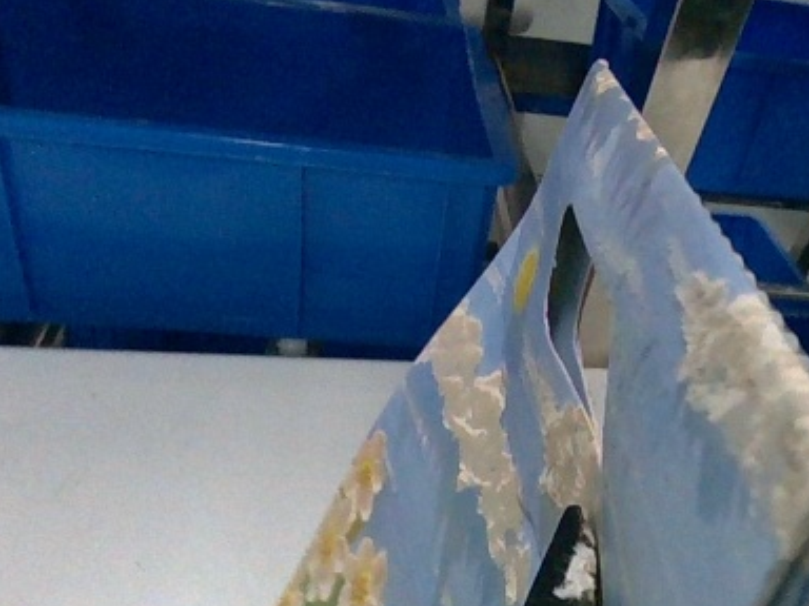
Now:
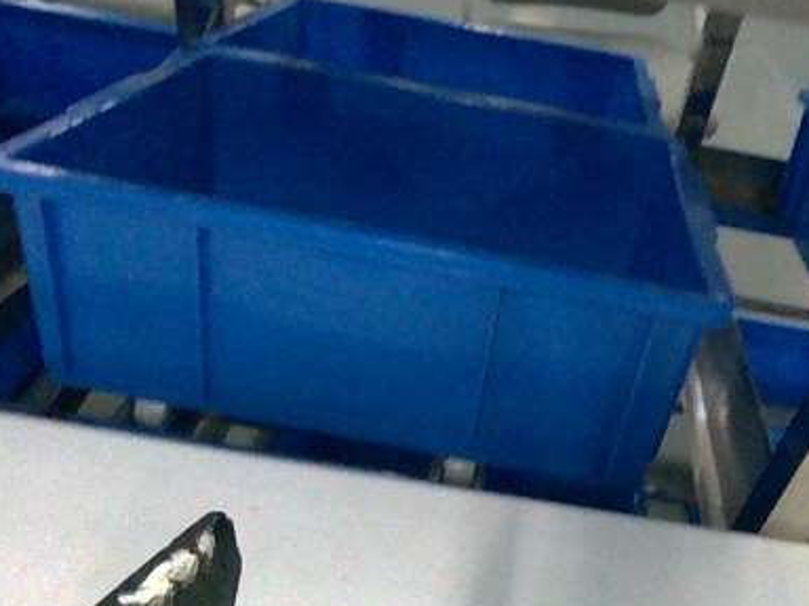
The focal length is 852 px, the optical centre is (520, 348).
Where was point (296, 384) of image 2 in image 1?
[121, 282]
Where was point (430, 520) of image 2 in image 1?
[264, 387]
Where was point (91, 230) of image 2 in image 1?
out of view
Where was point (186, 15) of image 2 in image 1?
out of view
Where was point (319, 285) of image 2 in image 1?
[127, 183]
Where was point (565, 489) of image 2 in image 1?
[393, 353]
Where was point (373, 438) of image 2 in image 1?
[206, 327]
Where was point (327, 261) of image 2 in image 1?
[132, 159]
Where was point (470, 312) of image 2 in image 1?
[278, 195]
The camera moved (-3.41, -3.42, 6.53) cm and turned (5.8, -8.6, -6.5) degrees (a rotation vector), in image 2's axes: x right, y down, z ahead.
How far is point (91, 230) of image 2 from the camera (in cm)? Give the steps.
Same point in image 1: out of view, so can't triangulate
Estimated depth: about 50.5 cm
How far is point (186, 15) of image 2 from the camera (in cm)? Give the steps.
Same point in image 1: out of view, so can't triangulate
Estimated depth: about 100.1 cm
